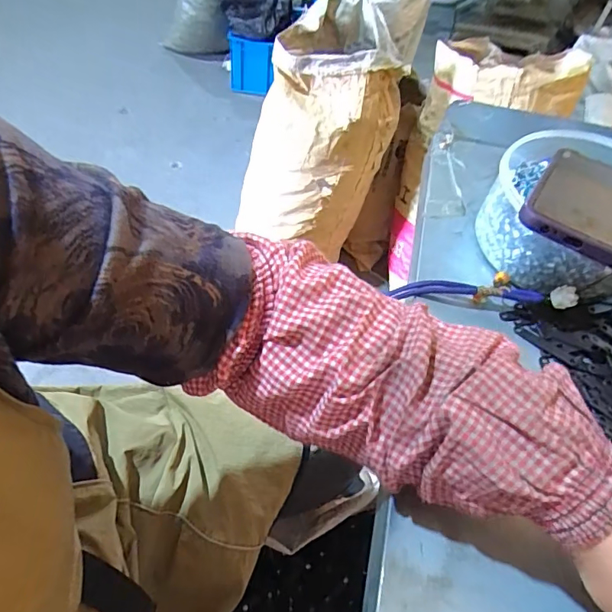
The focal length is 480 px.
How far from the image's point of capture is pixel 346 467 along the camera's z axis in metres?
0.58

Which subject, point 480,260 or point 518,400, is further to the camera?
point 480,260

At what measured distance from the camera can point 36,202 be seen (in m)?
0.19

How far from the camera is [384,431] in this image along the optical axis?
0.27 m

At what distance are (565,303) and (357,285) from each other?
0.666 ft

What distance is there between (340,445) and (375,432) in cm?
4.0

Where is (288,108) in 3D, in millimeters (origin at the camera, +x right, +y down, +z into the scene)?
(-48, -440, 1141)

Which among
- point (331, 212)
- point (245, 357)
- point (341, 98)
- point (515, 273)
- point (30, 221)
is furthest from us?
point (331, 212)

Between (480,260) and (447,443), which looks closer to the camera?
(447,443)

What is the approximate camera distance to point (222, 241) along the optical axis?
27.4cm

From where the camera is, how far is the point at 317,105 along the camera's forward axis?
115.7cm

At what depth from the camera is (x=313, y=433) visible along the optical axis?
29.0 cm

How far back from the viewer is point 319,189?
1243 mm

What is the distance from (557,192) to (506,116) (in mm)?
181

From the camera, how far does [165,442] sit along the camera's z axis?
18.48 inches

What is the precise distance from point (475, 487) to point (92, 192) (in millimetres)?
239

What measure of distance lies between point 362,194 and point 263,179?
0.859ft

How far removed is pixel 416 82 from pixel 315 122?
0.50 metres

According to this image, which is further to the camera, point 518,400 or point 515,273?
point 515,273

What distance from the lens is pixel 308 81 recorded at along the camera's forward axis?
116.3cm

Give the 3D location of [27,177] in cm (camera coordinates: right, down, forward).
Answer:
(-11.6, -5.3, 19.4)

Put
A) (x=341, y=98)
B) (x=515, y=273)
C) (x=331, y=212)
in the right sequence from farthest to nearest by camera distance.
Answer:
(x=331, y=212)
(x=341, y=98)
(x=515, y=273)

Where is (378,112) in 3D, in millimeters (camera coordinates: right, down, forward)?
(157, -434, 1171)
